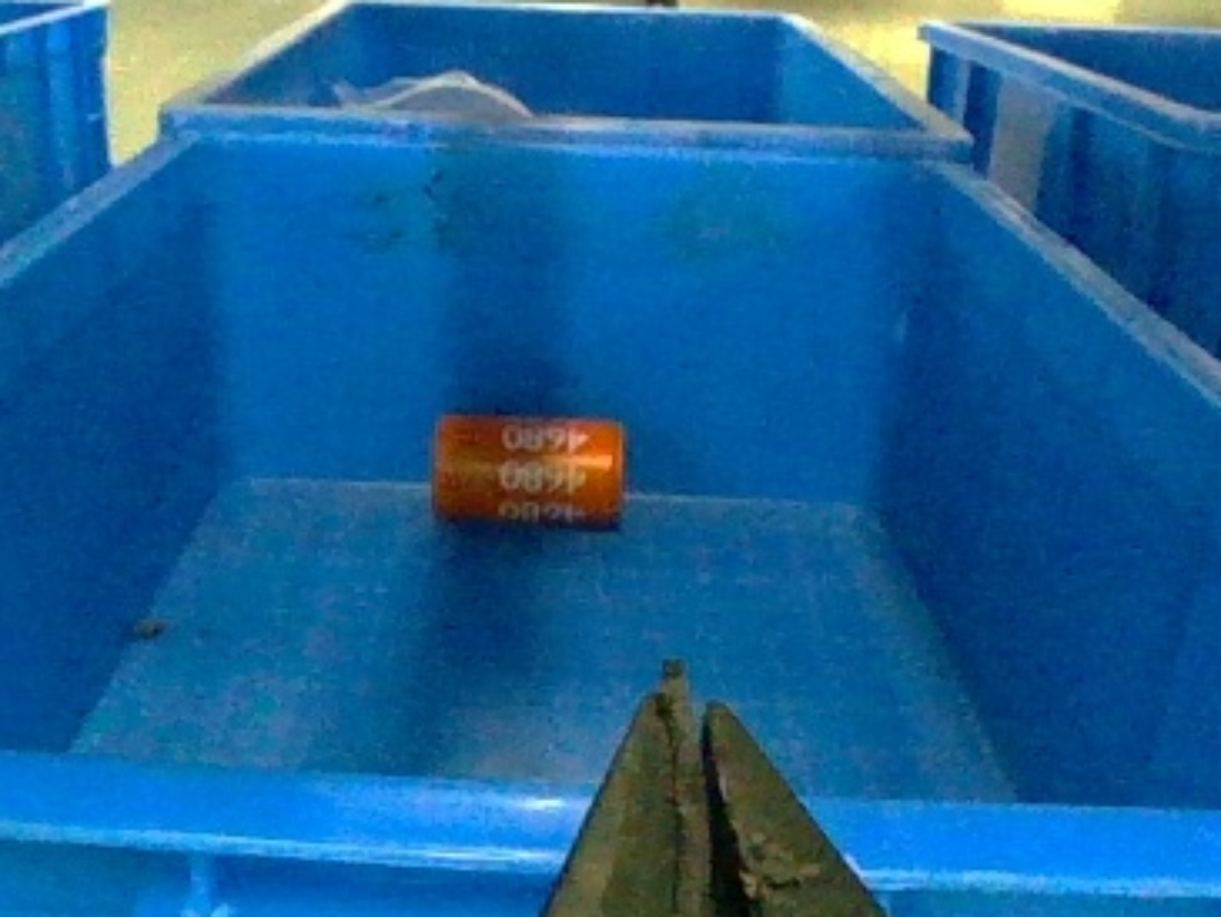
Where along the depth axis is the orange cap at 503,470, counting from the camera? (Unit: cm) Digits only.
54.6
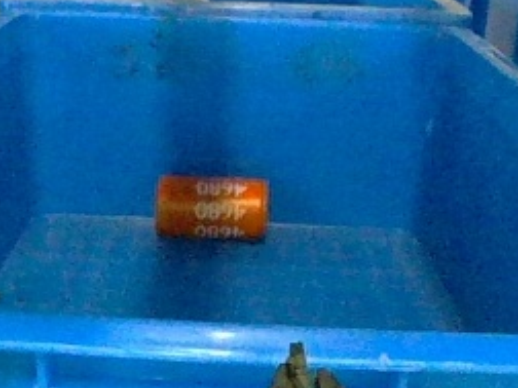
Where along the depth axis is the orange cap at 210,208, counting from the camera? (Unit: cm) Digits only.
57.2
